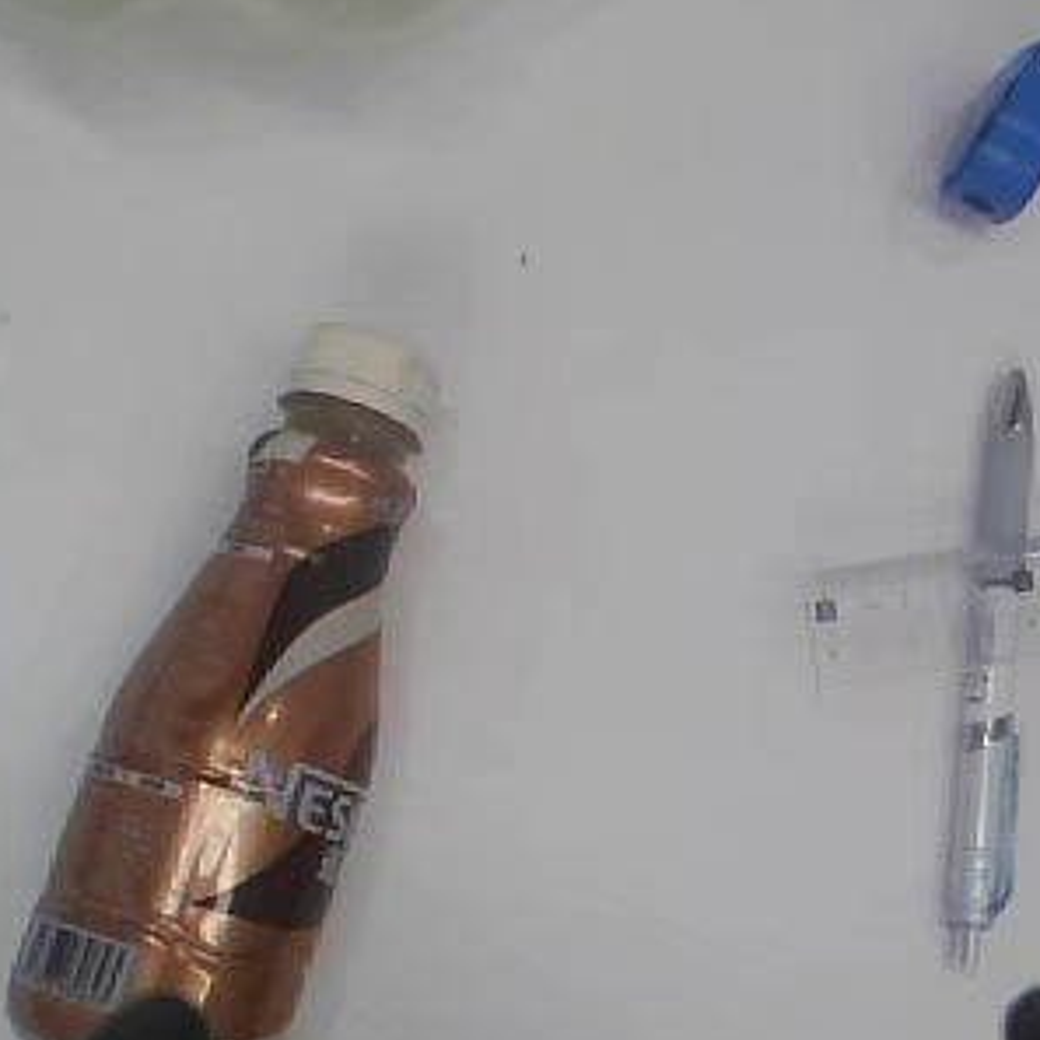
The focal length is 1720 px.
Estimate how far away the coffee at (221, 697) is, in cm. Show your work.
Physical size ≈ 5.4 cm
Endpoints: (132, 665), (375, 754)
Size in pixels = √((375 - 132)² + (754 - 665)²) = 259 px
Distance from the camera = focal length · physical size / size in pixels = 1720 · 5.4 / 259 = 35.9 cm
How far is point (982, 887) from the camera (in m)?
0.412
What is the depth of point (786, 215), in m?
0.430
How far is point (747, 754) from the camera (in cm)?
41.5
